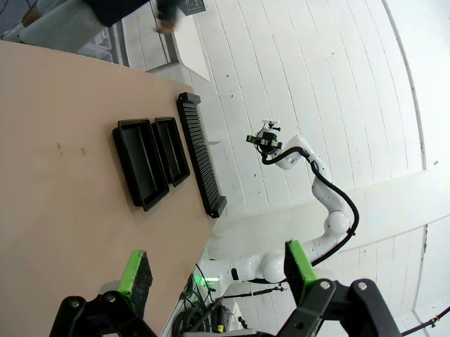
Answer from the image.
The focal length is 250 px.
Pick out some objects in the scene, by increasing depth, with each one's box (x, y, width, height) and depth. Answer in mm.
- black plastic tray: [112, 119, 57, 92]; 548 mm
- black plastic tray: [152, 117, 38, 70]; 719 mm
- black slotted rack: [176, 93, 50, 125]; 976 mm

